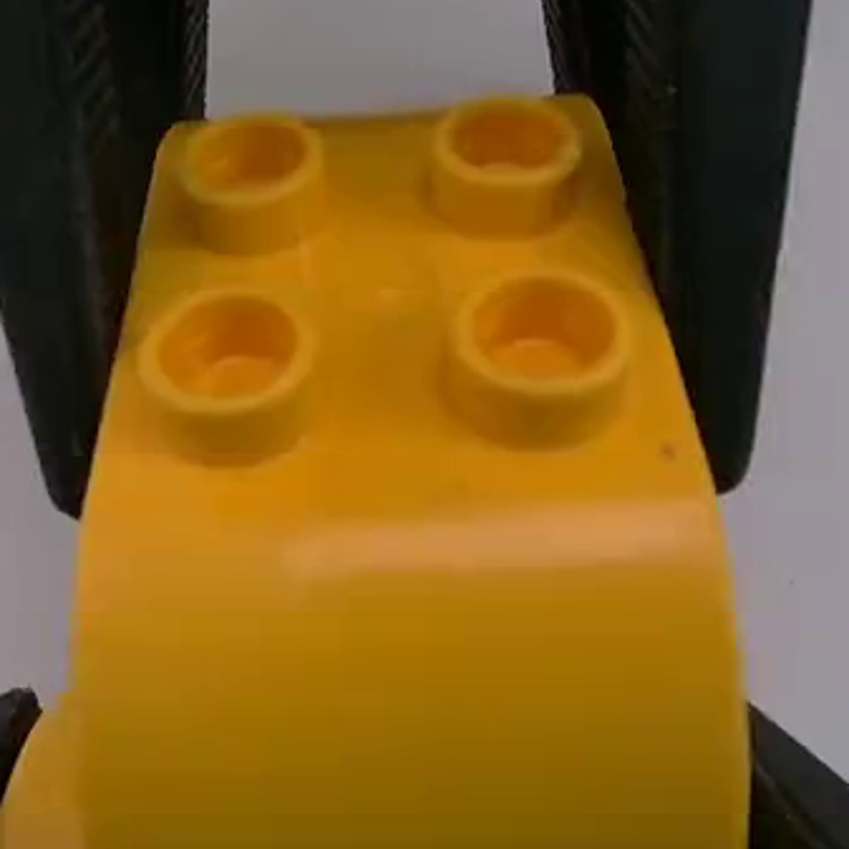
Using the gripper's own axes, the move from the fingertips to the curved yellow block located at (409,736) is 0.2cm right, 3.7cm up and 3.5cm back.
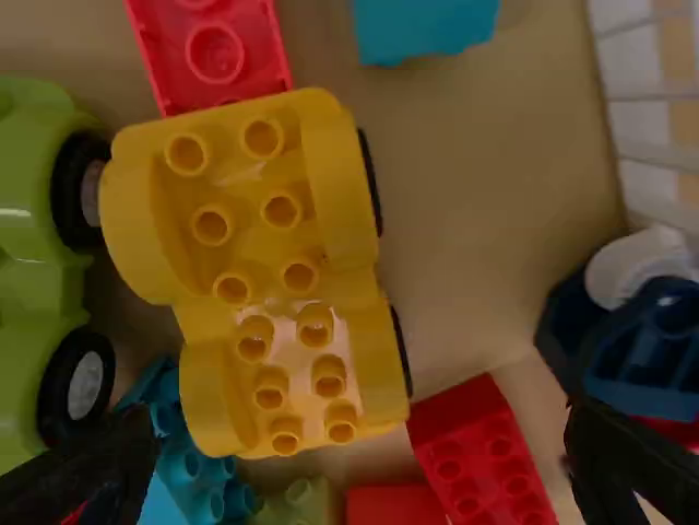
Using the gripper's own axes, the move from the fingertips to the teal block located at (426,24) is 1.5cm right, 8.0cm up and 4.1cm forward.
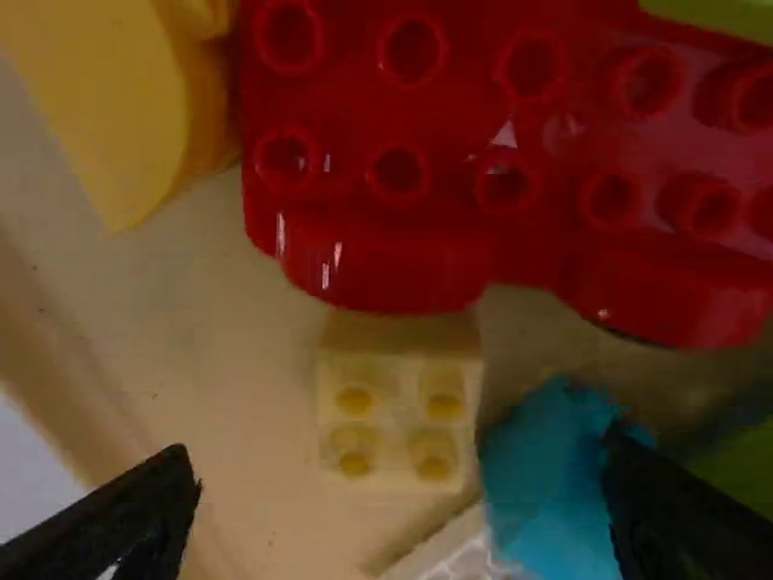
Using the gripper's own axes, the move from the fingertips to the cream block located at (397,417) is 0.0cm left, 0.9cm up and 0.4cm forward.
